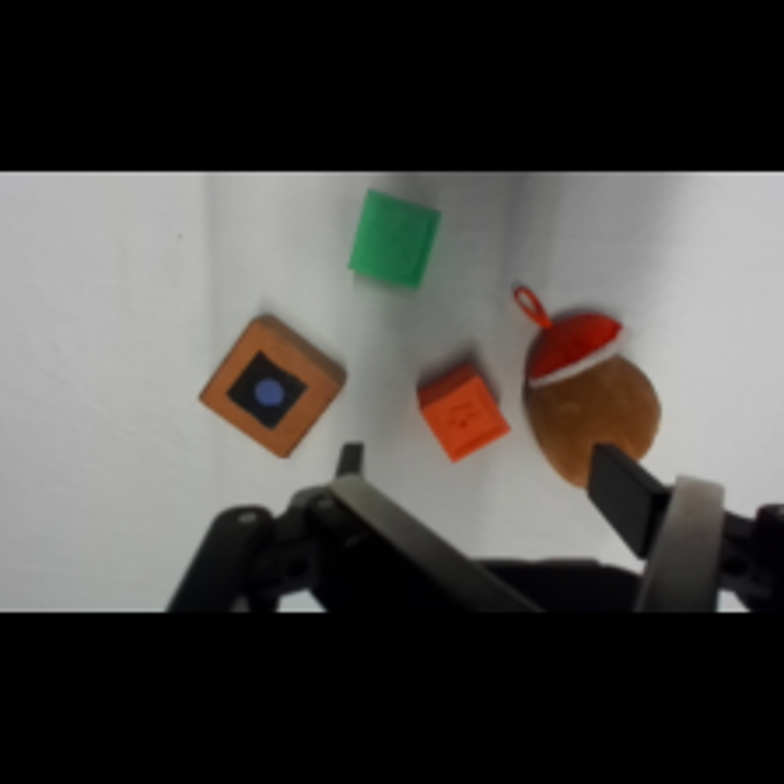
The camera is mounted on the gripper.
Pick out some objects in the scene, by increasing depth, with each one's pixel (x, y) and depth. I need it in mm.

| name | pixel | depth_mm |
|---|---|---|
| green cube | [393, 239] | 312 |
| orange cube | [463, 414] | 350 |
| brown wooden block | [274, 383] | 353 |

